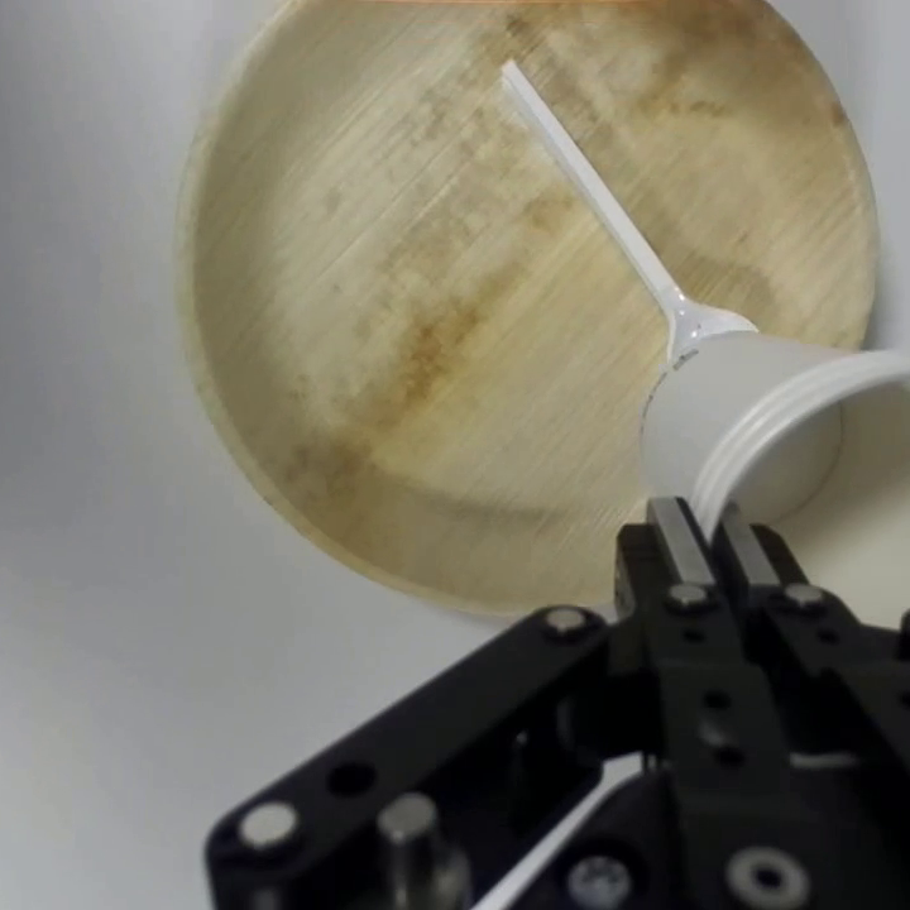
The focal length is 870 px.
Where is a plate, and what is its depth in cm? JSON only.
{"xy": [411, 316], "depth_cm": 33.8}
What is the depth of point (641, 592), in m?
0.131
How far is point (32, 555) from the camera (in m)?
0.390
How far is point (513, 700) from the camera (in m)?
0.103
